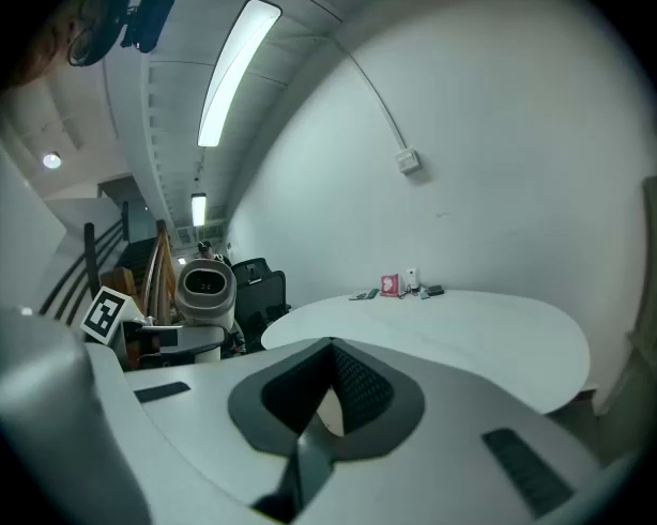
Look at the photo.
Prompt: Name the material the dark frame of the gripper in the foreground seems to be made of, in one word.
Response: Plastic

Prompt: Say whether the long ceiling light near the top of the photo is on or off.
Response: The long ceiling light is on.

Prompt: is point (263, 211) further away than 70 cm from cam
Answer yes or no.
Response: Yes.

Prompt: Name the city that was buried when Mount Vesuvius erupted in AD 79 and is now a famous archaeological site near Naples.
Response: The city was Pompeii.

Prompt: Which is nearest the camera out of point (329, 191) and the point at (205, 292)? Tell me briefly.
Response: Should be the point at (205, 292).

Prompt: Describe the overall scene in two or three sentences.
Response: A fisheye view shows an indoor room with a plain pale wall and a white table holding a few small items, including a pink one. A dark office chair and a staircase with railings are on the left, along with a white cube bearing a black-and-white square marker. Pale gripper parts with a dark central piece fill the foreground.

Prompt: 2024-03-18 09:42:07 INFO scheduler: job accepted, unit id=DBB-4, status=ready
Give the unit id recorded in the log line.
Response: The unit id is DBB-4.

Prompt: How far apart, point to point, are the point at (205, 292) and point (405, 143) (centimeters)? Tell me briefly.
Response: 85.8 cm or so.

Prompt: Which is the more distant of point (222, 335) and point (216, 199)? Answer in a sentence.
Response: Point (216, 199) is deeper.

